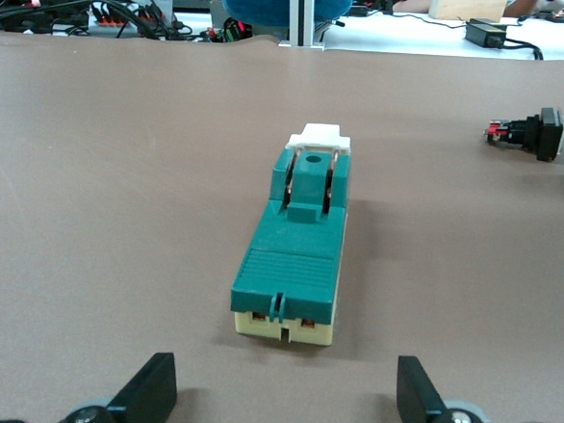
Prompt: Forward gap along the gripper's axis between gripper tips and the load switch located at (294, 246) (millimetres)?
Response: About 19 mm.

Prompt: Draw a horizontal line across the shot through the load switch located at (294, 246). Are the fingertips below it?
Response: Yes.

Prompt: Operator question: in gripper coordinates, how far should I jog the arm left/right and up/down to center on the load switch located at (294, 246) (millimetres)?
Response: Right 3 mm and up 56 mm.

